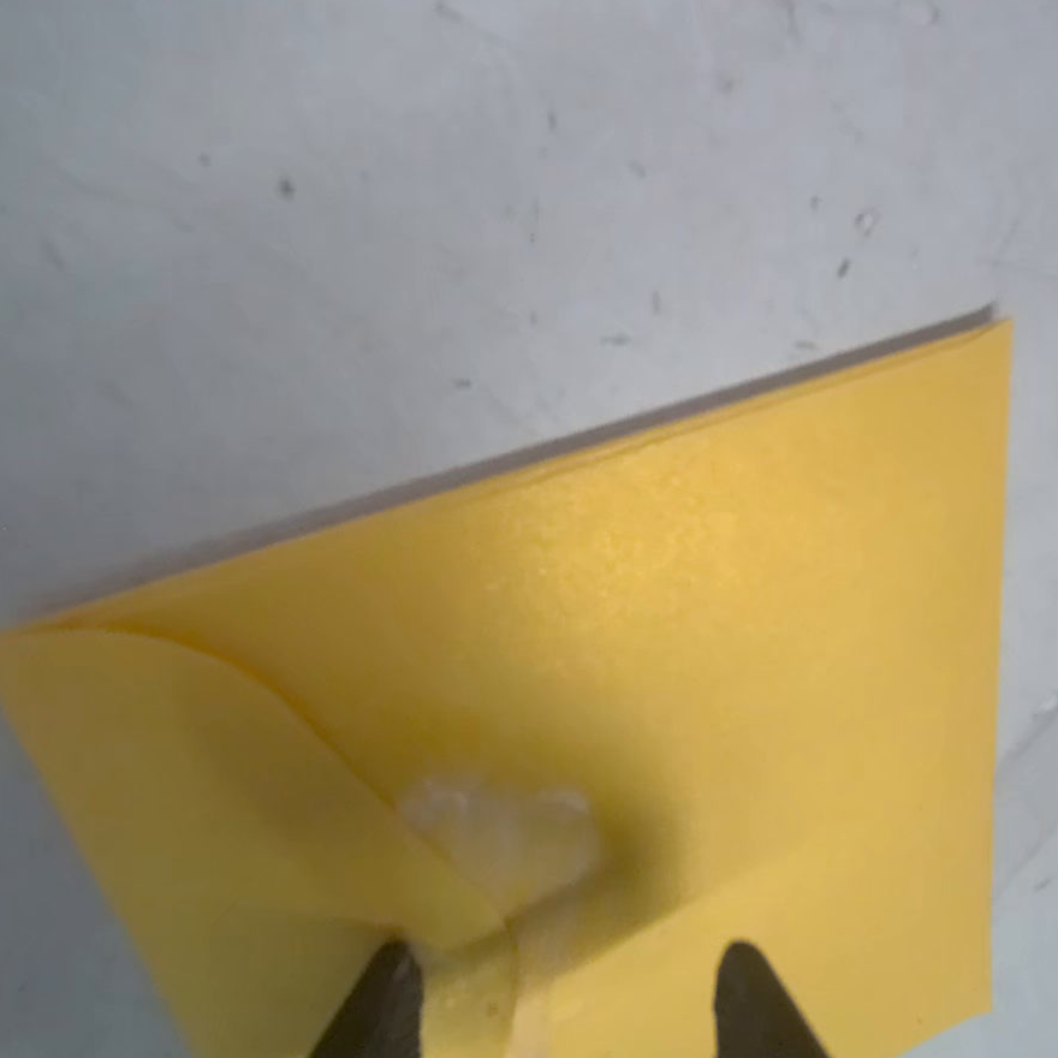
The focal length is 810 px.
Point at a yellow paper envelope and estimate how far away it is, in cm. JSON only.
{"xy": [688, 693], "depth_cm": 9.8}
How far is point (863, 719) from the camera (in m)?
0.108
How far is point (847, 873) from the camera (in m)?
0.116
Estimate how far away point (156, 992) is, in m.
0.088
